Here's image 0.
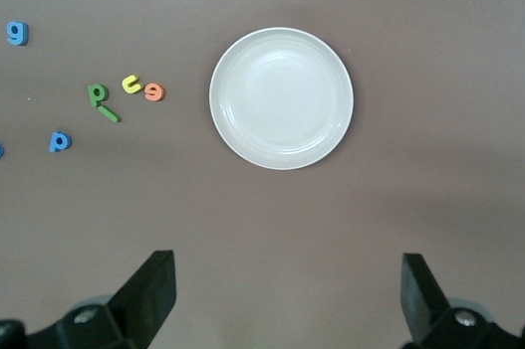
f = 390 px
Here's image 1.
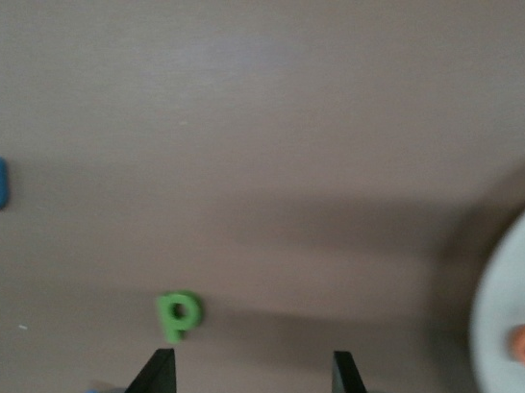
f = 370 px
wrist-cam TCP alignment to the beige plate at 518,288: right: 0.147 meters / up: 0.022 meters
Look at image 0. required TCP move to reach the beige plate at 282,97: left: 0.035 meters / up: 0.050 meters / forward: 0.395 meters
